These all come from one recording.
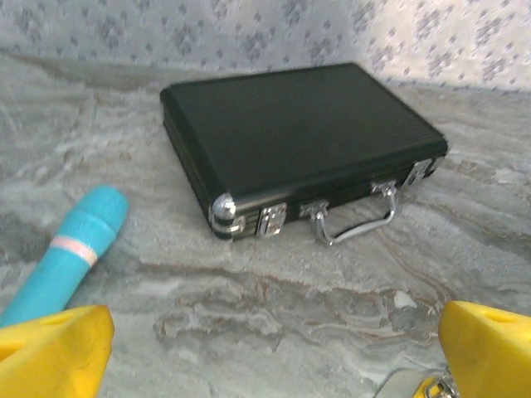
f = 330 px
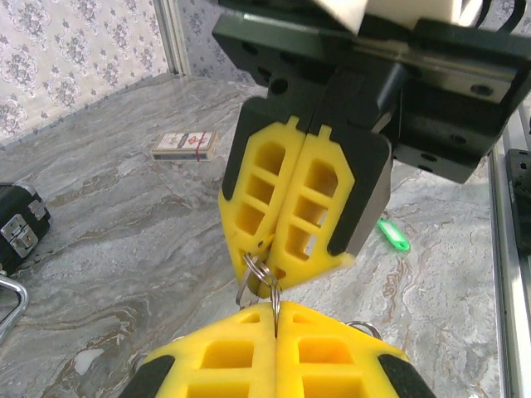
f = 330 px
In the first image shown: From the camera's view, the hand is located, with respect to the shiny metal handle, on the left.
